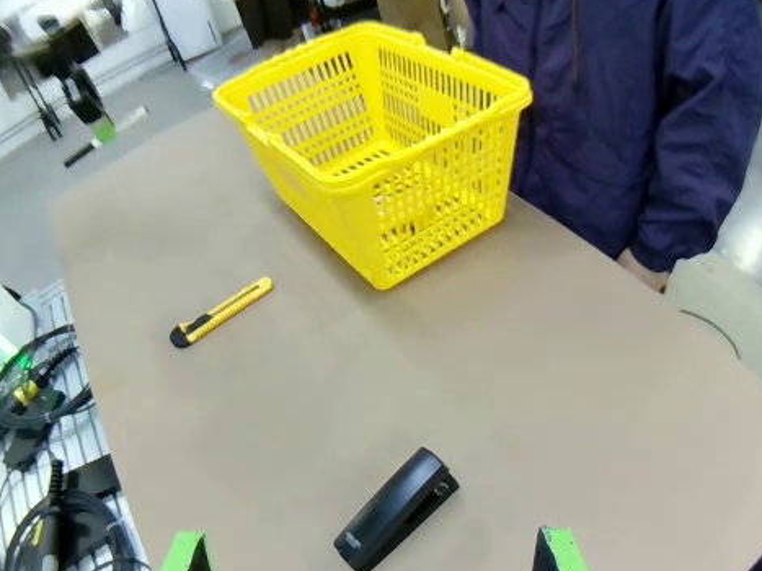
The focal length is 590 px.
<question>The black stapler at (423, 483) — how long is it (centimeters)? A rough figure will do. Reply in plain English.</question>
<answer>I'd put the black stapler at (423, 483) at 11 centimetres.</answer>
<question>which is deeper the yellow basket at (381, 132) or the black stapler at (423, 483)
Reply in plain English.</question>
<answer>The yellow basket sits farther back.</answer>
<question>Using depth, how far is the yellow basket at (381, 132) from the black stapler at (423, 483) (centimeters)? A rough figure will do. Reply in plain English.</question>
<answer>Straight line: 59 centimetres.</answer>
